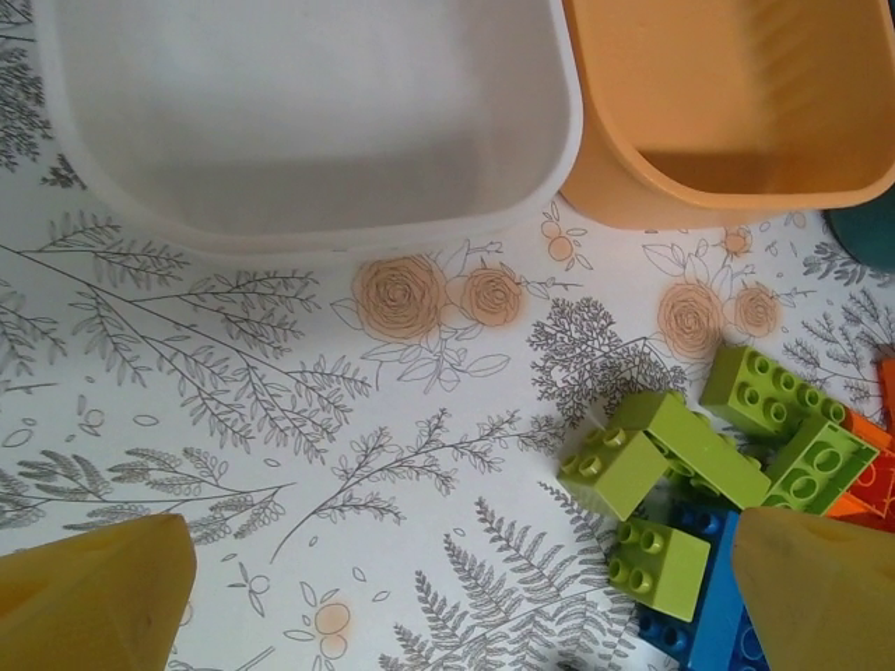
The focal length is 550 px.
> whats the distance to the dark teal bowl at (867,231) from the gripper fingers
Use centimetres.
The Euclidean distance from the gripper fingertips to the dark teal bowl at (867,231) is 30.2 cm.
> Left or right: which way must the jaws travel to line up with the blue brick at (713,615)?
With respect to the fingers, the blue brick at (713,615) is located on the right.
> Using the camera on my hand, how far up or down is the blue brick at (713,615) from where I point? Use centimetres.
On the wrist cam picture, the blue brick at (713,615) is away from where the fingers aim, vertically, by 12.2 cm down.
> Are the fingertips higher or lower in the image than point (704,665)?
The fingertips are higher in the image.
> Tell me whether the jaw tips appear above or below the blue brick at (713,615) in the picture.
In the picture, the jaw tips are above the blue brick at (713,615).
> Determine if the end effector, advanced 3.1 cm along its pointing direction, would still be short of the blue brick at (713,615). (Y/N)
Y
